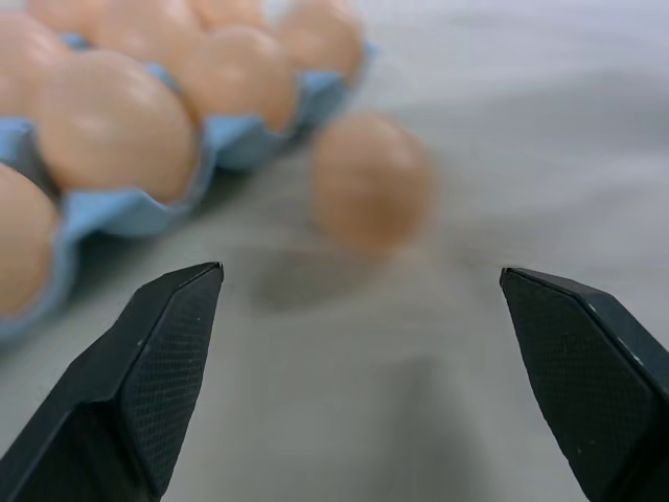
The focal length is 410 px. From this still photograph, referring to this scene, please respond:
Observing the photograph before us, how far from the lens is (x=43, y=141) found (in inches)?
4.43

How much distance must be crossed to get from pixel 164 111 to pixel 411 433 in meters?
0.12

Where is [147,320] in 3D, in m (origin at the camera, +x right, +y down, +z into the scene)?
(-0.030, 0.011, 0.066)

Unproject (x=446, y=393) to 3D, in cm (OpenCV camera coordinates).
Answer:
(3.0, 3.8, 11.1)

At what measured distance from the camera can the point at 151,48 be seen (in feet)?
0.52

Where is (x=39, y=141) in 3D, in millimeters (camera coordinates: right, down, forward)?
(-84, -32, 116)

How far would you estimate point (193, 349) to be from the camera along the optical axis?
81 mm

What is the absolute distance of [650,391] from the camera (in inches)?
2.23

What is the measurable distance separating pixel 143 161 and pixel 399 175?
77 mm

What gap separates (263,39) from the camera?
15.5cm

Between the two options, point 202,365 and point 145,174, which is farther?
point 145,174

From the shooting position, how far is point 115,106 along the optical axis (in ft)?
0.37

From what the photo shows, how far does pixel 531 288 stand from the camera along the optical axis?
89 mm

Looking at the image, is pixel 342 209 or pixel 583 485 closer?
pixel 583 485

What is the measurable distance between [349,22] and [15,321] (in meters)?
0.17

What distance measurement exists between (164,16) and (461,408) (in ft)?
0.59

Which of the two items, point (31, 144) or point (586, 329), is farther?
point (31, 144)

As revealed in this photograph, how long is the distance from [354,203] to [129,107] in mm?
71

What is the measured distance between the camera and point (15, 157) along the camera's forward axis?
0.12 meters

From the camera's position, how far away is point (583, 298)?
73mm

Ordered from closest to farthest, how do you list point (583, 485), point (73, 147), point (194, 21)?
point (583, 485), point (73, 147), point (194, 21)

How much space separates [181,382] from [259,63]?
120 mm

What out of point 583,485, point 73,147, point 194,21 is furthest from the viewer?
point 194,21
